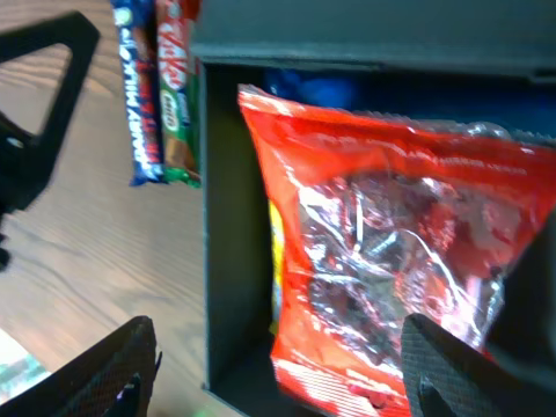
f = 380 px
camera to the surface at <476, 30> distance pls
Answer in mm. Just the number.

101

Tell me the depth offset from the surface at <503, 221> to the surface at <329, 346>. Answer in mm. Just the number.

47

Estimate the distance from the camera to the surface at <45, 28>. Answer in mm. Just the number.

159

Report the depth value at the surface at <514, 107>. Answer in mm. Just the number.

129

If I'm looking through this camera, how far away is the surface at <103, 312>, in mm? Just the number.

438

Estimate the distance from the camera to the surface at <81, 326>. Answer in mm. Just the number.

486

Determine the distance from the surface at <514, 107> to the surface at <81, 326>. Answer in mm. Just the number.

527

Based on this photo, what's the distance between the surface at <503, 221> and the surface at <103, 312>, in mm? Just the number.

439

